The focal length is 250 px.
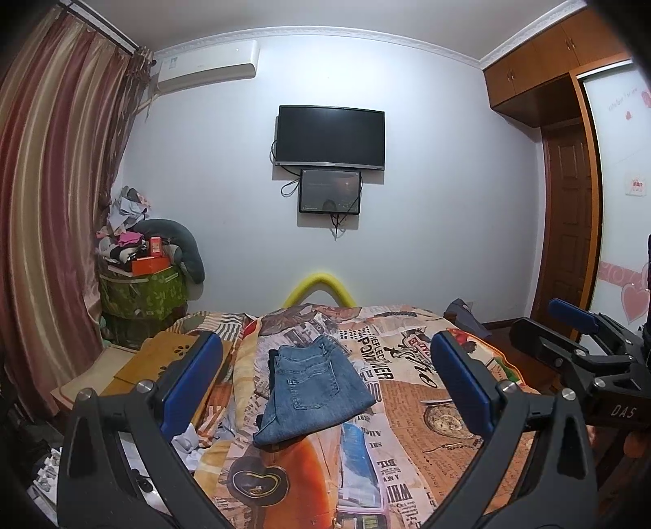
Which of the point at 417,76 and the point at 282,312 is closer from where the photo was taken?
the point at 282,312

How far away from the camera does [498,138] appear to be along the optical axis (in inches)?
64.95

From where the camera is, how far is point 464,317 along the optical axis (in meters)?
1.678

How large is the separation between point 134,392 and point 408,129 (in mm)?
1987

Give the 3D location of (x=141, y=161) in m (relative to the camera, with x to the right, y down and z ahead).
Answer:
(-1.495, -0.820, 1.491)

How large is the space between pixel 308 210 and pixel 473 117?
1.653m

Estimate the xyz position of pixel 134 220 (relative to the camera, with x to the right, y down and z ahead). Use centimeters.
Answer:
(-137.8, -30.7, 139.7)

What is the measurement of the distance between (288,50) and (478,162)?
1794 mm

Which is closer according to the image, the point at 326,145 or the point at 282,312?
the point at 282,312

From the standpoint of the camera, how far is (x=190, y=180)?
157.0 centimetres

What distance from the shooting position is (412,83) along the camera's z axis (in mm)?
1530

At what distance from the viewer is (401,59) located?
4.850 feet

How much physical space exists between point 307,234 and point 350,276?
1.405ft

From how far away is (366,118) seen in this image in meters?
1.520

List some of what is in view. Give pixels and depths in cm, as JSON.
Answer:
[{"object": "pants", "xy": [313, 391], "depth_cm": 50.7}, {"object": "bed", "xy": [427, 427], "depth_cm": 40.6}]

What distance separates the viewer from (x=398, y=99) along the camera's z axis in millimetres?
1554

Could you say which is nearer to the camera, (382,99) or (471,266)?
(382,99)

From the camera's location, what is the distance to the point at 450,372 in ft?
0.311
